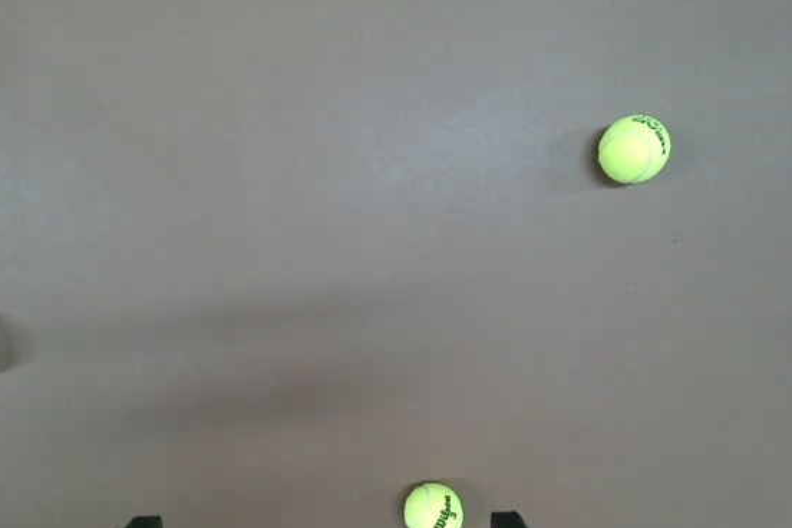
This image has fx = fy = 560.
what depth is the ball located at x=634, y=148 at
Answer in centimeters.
The camera is 54.0 centimeters from the ball located at x=634, y=148.
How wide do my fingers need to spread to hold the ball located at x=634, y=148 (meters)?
I'd say 0.066 meters.
